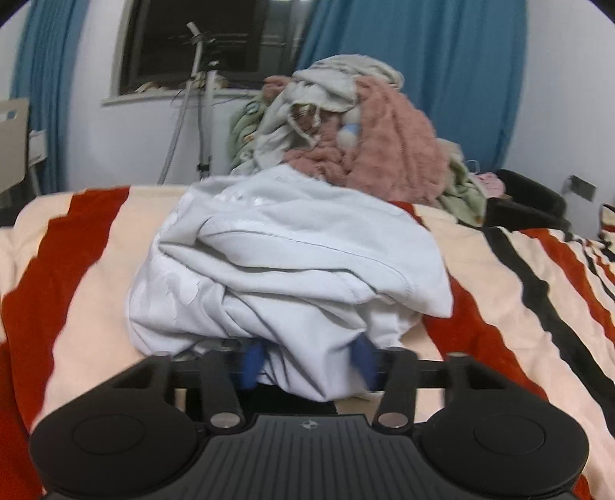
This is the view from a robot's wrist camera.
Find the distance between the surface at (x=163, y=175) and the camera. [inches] 41.5 inches
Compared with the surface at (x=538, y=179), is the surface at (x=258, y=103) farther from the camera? No
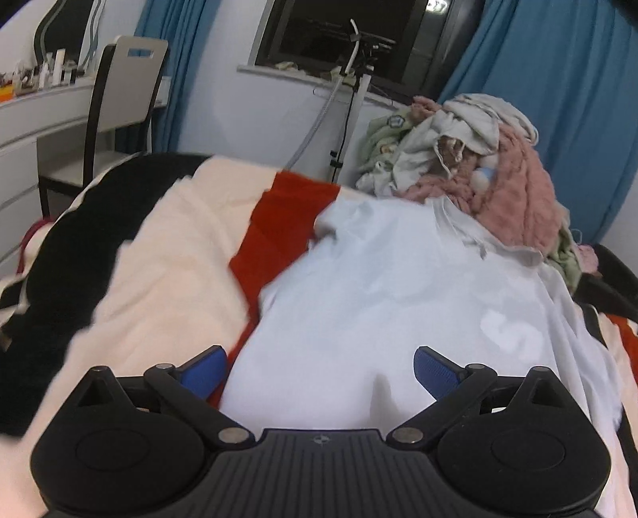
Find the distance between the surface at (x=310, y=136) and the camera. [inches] 46.3 inches
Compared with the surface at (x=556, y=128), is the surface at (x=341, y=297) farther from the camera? No
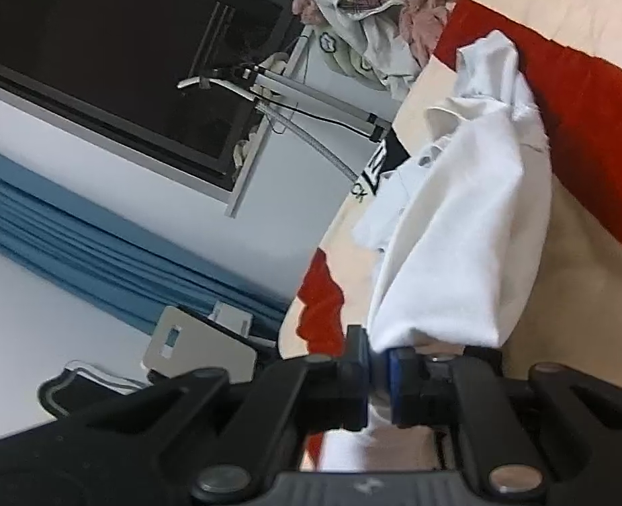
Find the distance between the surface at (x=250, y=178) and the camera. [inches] 78.4 inches
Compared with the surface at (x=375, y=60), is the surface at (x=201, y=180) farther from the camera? Yes
